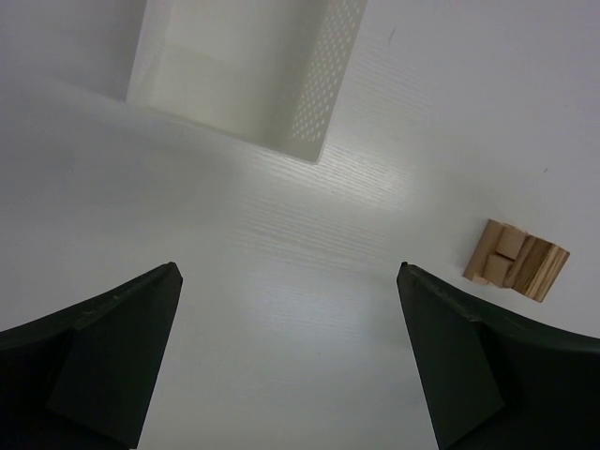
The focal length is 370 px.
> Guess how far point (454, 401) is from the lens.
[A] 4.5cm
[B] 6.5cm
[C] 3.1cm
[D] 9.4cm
D
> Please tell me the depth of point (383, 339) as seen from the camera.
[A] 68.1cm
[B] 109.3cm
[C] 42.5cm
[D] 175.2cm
C
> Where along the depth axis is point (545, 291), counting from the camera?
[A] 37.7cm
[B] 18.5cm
A
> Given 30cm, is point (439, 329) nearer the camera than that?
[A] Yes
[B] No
A
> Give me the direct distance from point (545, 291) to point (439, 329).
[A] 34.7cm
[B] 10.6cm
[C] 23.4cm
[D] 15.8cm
A
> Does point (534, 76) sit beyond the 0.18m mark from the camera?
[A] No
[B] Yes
B
